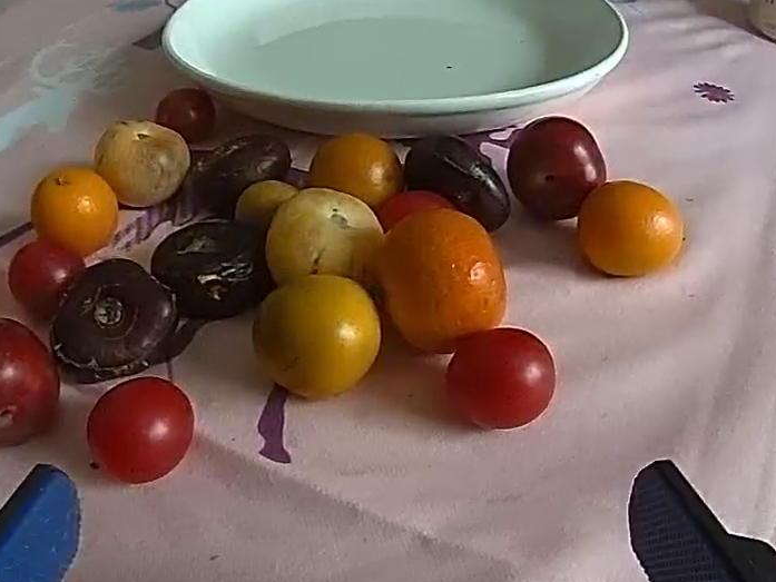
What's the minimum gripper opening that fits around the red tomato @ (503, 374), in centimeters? The width of the red tomato @ (503, 374) is 3.1 cm.
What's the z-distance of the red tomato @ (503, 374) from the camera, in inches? From the lens, the red tomato @ (503, 374) is about 7.3 in away.
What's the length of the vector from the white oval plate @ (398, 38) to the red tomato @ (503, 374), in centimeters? Taking depth into account, the white oval plate @ (398, 38) and the red tomato @ (503, 374) are 27.1 cm apart.
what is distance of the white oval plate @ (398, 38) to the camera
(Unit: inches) The distance from the camera to the white oval plate @ (398, 38) is 15.6 in.
